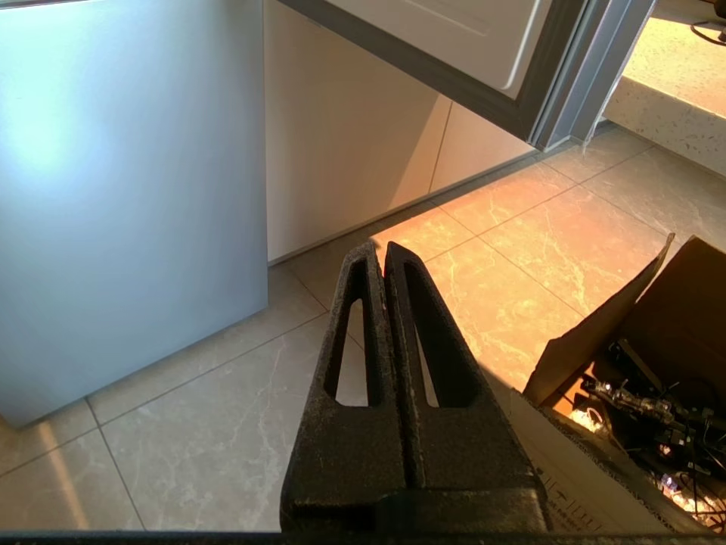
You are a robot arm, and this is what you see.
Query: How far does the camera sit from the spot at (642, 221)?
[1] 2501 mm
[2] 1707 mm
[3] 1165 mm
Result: [2]
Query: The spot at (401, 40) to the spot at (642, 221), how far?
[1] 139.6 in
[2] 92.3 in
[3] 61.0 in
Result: [3]
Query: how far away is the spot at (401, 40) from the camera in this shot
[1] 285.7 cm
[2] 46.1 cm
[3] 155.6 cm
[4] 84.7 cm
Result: [2]
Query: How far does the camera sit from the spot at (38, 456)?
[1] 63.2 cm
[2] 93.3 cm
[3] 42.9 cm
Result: [2]
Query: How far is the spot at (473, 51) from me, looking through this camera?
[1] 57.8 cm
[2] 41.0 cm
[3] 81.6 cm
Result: [2]
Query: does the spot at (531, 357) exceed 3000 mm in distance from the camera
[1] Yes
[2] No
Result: [2]
